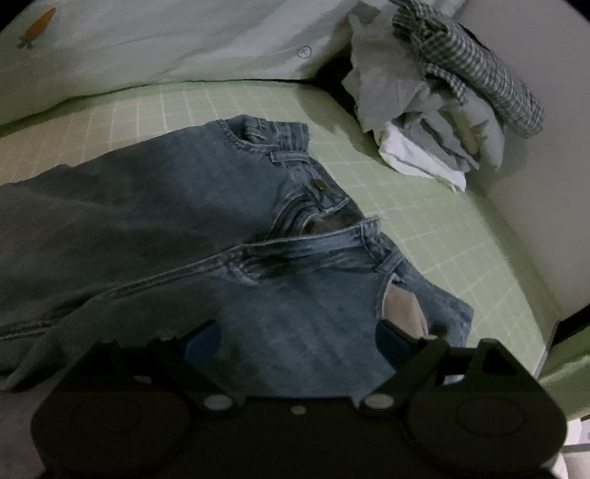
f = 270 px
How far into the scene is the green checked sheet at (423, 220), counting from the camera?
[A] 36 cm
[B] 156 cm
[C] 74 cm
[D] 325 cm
[A] 36 cm
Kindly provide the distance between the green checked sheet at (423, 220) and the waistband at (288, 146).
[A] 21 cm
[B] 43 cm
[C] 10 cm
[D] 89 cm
[A] 21 cm
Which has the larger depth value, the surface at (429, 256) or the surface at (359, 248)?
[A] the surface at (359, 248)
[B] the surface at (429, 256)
[B] the surface at (429, 256)
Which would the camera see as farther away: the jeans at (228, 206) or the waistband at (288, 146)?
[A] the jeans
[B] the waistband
[B] the waistband
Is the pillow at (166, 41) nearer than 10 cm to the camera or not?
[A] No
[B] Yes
[A] No
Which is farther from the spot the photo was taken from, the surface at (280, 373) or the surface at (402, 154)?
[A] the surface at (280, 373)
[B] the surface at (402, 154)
[B] the surface at (402, 154)
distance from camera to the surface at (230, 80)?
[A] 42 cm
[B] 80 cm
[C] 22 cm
[A] 42 cm
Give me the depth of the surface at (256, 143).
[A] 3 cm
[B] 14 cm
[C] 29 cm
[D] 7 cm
[C] 29 cm
